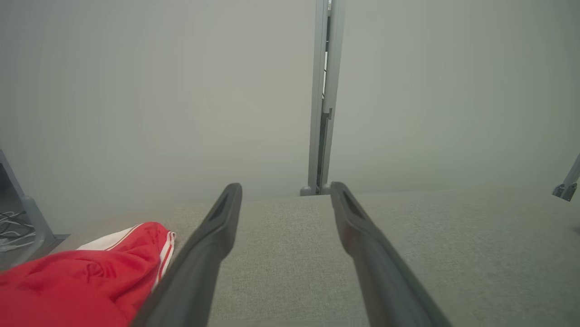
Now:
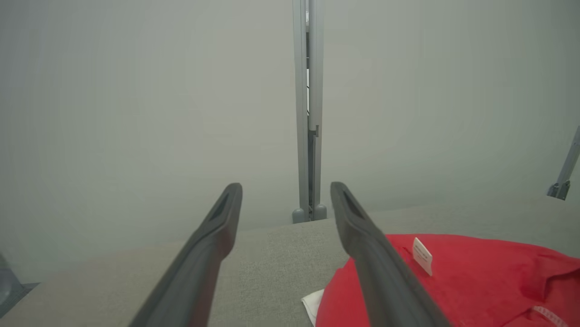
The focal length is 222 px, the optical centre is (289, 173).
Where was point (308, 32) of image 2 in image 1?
[329, 16]
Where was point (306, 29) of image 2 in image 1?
[327, 13]
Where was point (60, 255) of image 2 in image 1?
[88, 212]
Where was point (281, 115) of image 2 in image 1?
[297, 96]
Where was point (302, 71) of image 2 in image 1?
[321, 55]
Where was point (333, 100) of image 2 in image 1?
[348, 85]
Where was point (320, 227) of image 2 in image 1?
[324, 200]
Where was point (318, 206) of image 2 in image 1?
[325, 186]
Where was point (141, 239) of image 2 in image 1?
[161, 202]
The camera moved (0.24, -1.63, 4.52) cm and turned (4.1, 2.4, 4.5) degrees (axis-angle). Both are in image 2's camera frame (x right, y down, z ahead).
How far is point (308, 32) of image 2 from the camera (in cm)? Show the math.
In image 1: (329, 16)
Lens distortion: small
With the camera's turn undone = (329, 16) rotated by (-4.1, -2.4, -4.5) degrees = (307, 37)
Parallax in y = 37 - 32 = 5 px, too small to triangulate
Depth by eye ≈ 56.2 cm
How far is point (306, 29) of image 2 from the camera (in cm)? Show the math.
In image 1: (327, 13)
Lens distortion: small
With the camera's turn undone = (327, 13) rotated by (-4.1, -2.4, -4.5) degrees = (305, 35)
Parallax in y = 35 - 29 = 6 px, too small to triangulate
Depth by eye ≈ 55.8 cm
